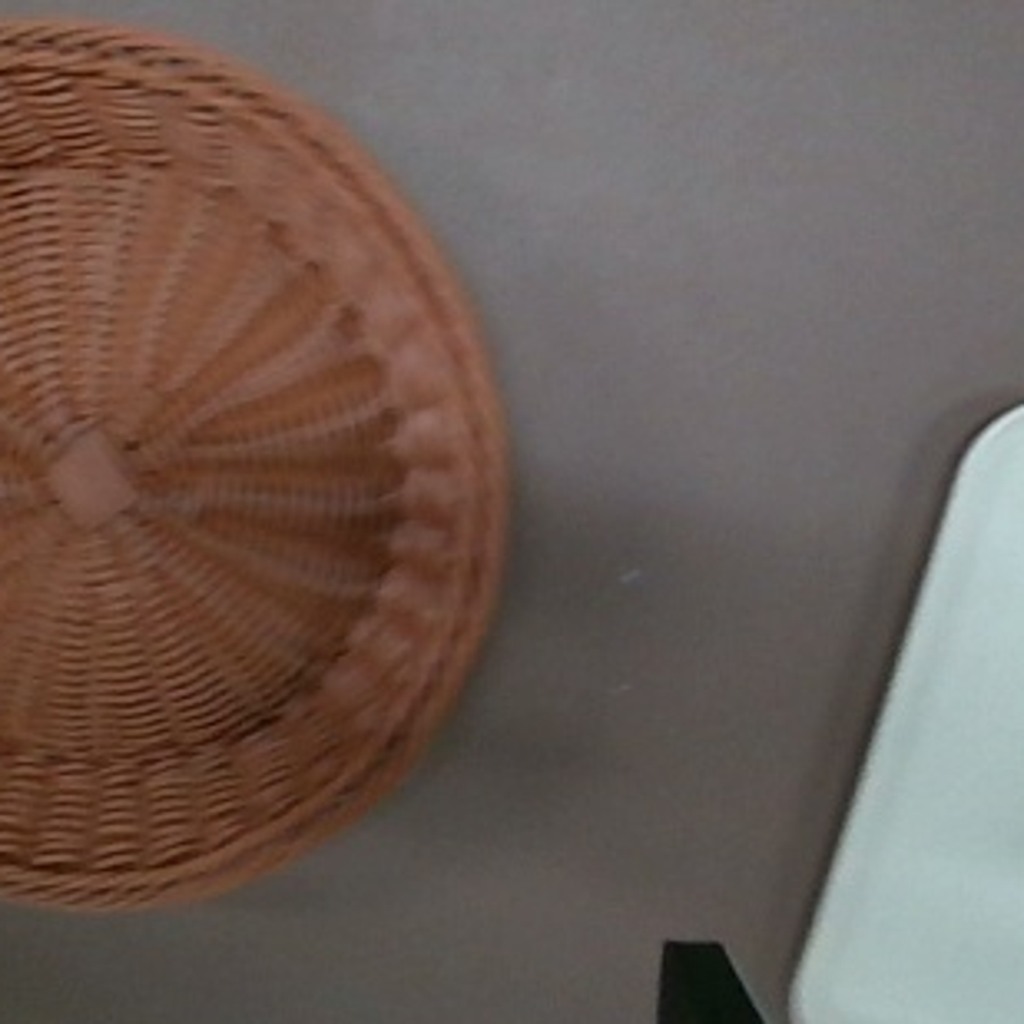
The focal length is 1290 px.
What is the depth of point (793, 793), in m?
0.48
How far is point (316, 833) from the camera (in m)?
0.44
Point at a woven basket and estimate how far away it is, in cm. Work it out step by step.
Location: (71, 422)
Edge pixels: (69, 24), (69, 906)
Size in pixels = 906 - 24 = 882 px
Real size ≈ 29.2 cm
Distance from the camera = focal length × real size / size in pixels = 1290 × 29.2 / 882 = 42.7 cm
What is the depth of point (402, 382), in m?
0.43
